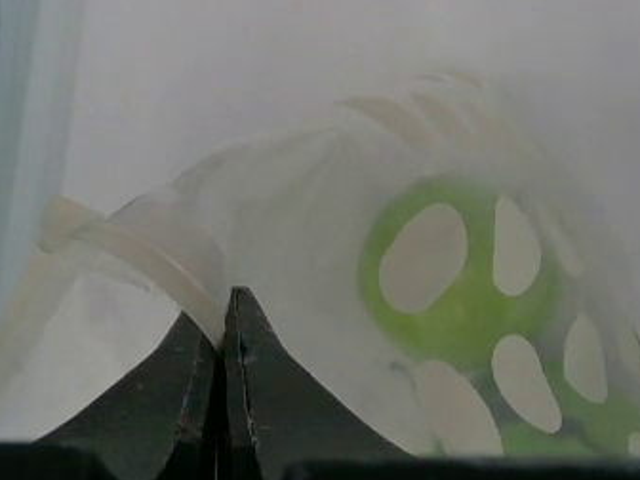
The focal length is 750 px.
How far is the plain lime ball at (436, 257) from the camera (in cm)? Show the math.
Actual size ≈ 8.3 cm
Edge pixels: (387, 206), (510, 334)
Size in the image = √((510 - 387)² + (334 - 206)²) = 178 px
Distance = focal length · actual size / size in the image = 750 · 8.3 / 178 = 35.0 cm
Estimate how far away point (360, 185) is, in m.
0.378
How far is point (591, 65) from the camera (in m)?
0.341
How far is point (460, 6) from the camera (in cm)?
37.2
